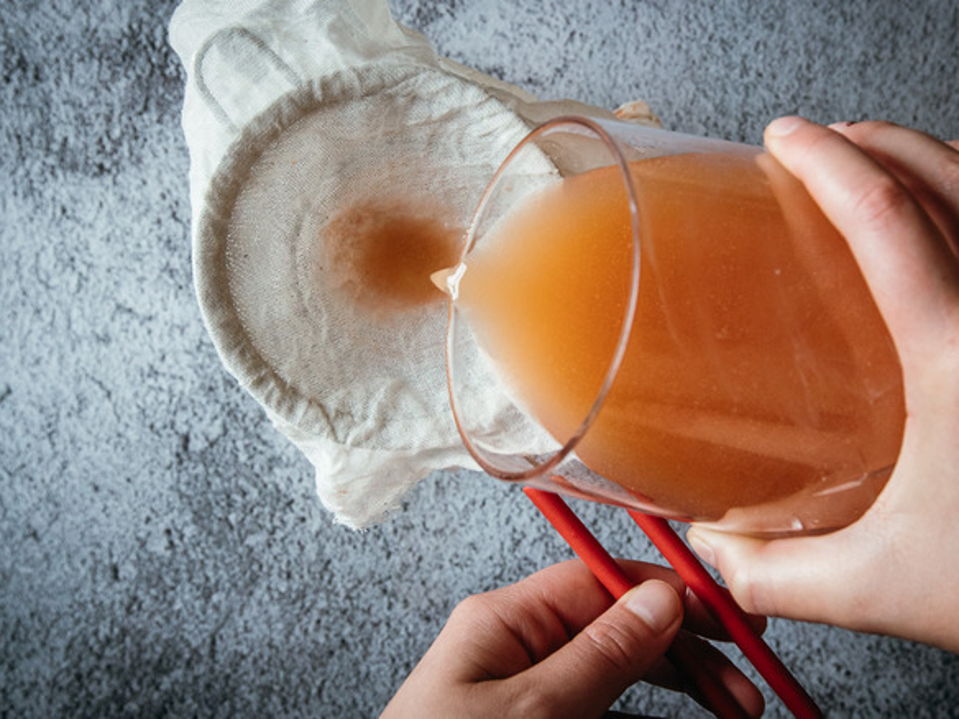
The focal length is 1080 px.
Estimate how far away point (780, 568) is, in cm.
34.7
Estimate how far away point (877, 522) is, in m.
0.326
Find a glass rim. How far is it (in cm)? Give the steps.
Location: (623, 325)
Opposite edges: (514, 480), (587, 119)
Span in pixels = sqrt((587 - 514)^2 + (480 - 119)^2) = 368 px
Real span: about 10.0 cm
Depth = focal length * real span / span in pixels = 1080 * 10.0 / 368 = 29.3 cm
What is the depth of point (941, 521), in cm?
31.8
